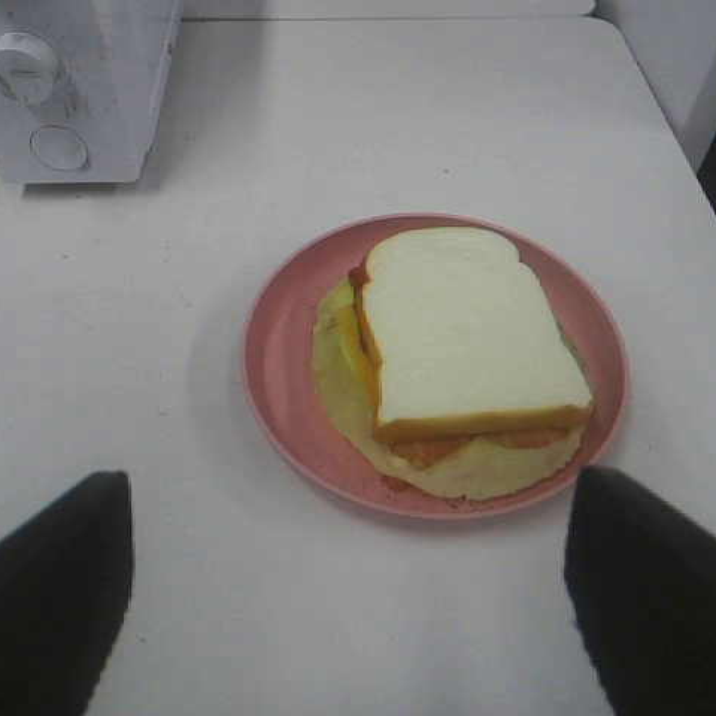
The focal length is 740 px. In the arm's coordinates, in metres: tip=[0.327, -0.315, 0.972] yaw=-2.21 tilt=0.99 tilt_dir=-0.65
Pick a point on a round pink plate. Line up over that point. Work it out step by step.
Round pink plate: pixel (279, 375)
Spot straight below the gripper: below the image
Offset right in the image ≈ -0.031 m
Offset up in the image ≈ 0.180 m
Image right, in the arm's axes = (cos(yaw), sin(yaw)) = (cos(-2.21), sin(-2.21)) = (-0.597, -0.803)
Image up, in the arm's axes = (-sin(yaw), cos(yaw)) = (0.803, -0.597)
Move = offset right · image right + offset up · image up = -0.031 · (-0.597, -0.803) + 0.180 · (0.803, -0.597) = (0.163, -0.083) m
New position = tip + move = (0.327, -0.315) + (0.163, -0.083) = (0.490, -0.398) m
Distance to move = √(0.163² + (-0.083)²) = 0.183 m
Lined up already (within 0.02 m)? 0.183 ≥ 0.02, so no
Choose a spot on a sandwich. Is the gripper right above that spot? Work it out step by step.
Sandwich: pixel (463, 336)
Spot straight below the gripper: below the image
Offset right in the image ≈ 0.066 m
Offset up in the image ≈ 0.176 m
Image right, in the arm's axes = (cos(yaw), sin(yaw)) = (cos(-2.21), sin(-2.21)) = (-0.597, -0.803)
Image up, in the arm's axes = (-sin(yaw), cos(yaw)) = (0.803, -0.597)
Move = offset right · image right + offset up · image up = 0.066 · (-0.597, -0.803) + 0.176 · (0.803, -0.597) = (0.102, -0.158) m
New position = tip + move = (0.327, -0.315) + (0.102, -0.158) = (0.429, -0.473) m
Distance to move = √(0.102² + (-0.158)²) = 0.188 m
Lined up (within 0.02 m)? 0.188 ≥ 0.02, so no
